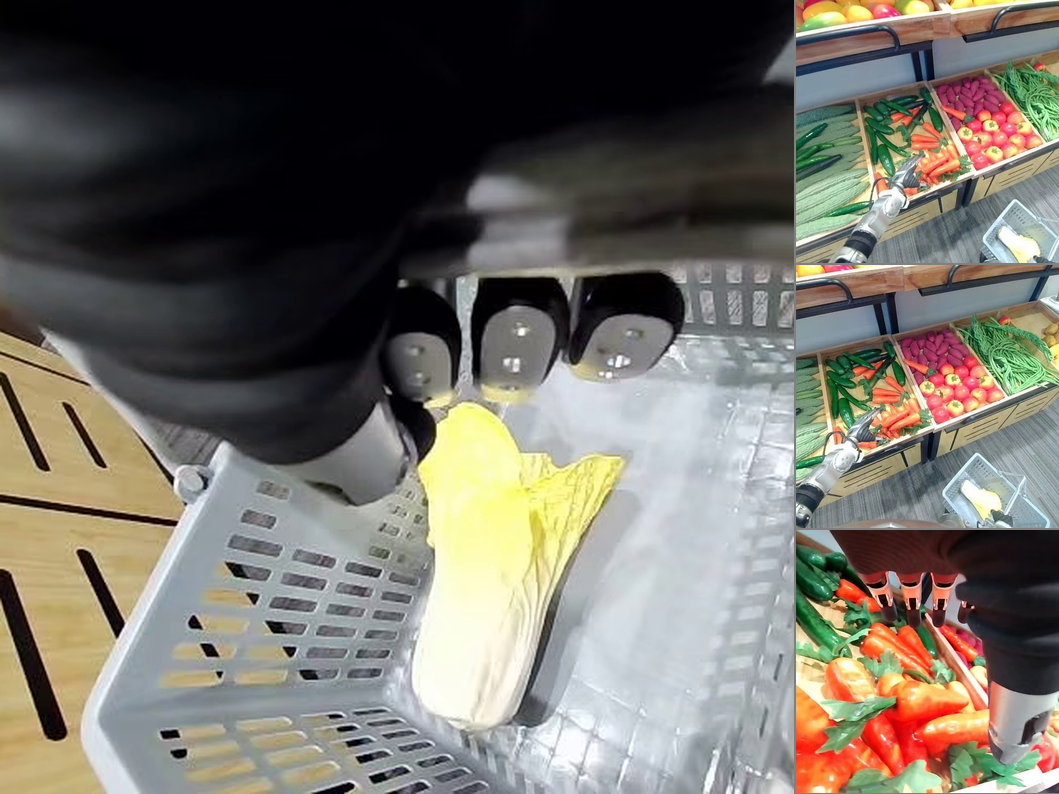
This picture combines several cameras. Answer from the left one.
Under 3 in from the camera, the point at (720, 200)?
Yes

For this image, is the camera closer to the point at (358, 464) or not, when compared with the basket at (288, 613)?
Yes

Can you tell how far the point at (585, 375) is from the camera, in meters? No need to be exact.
0.11

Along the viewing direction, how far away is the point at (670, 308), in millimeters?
88

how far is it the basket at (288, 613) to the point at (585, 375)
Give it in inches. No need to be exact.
10

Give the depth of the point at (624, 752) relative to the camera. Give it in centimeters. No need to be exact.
26

